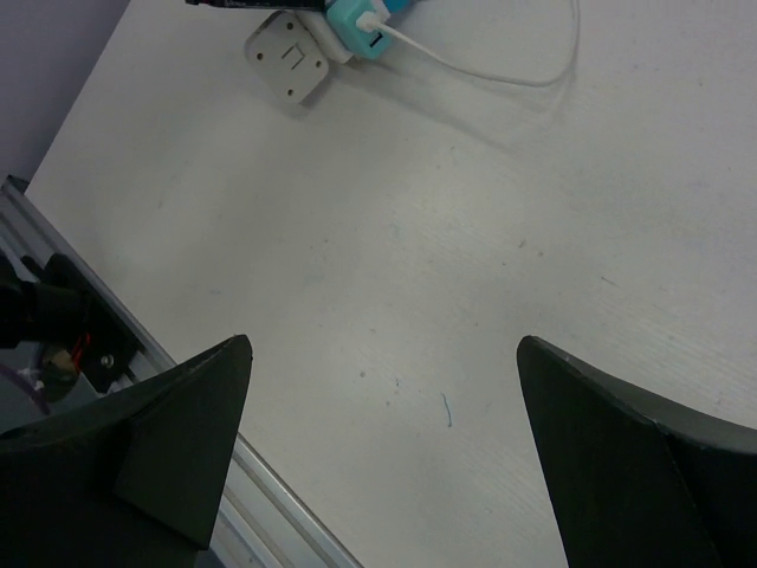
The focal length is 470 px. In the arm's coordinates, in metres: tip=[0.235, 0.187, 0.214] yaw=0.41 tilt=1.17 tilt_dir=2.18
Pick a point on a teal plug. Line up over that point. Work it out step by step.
Teal plug: pixel (350, 38)
Going straight down, the gripper lands at: (506, 380)
Gap right in the image: about -0.088 m
Gap up in the image: about 0.261 m
Image right, in the arm's axes = (cos(yaw), sin(yaw)) = (cos(0.41), sin(0.41)) = (0.917, 0.399)
Image up, in the arm's axes = (-sin(yaw), cos(yaw)) = (-0.399, 0.917)
Move = gap right * image right + gap up * image up = -0.088 * (0.917, 0.399) + 0.261 * (-0.399, 0.917) = (-0.185, 0.204) m
Goal = tip + move = (0.235, 0.187) + (-0.185, 0.204) = (0.050, 0.391) m
Length of the move = sqrt((-0.185)^2 + 0.204^2) = 0.275 m
Lined up to begin with (within 0.02 m)? 0.275 >= 0.02, so no
